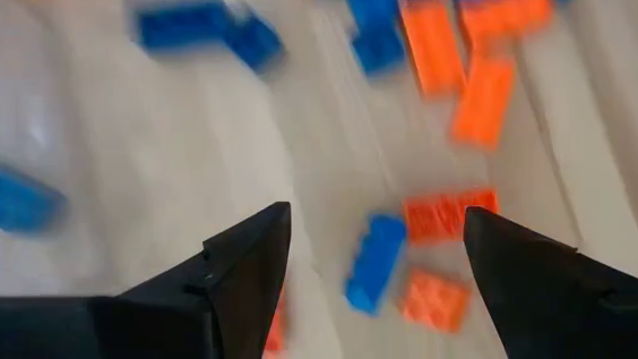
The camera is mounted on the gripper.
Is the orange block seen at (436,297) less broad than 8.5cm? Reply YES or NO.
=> YES
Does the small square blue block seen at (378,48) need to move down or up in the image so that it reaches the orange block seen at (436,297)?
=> Down
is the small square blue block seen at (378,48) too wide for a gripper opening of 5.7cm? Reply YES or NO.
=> NO
